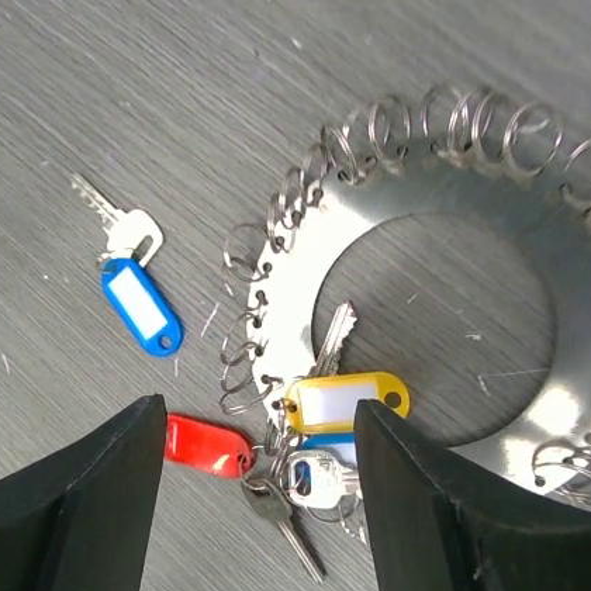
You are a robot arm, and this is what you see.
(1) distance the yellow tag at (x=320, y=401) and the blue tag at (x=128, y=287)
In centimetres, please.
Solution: Estimated: 9.6 centimetres.
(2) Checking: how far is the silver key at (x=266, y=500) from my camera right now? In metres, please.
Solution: Maybe 0.235 metres.
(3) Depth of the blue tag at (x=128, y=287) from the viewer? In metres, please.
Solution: About 0.238 metres.
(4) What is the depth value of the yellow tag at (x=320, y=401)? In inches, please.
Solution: 8.3 inches, roughly.
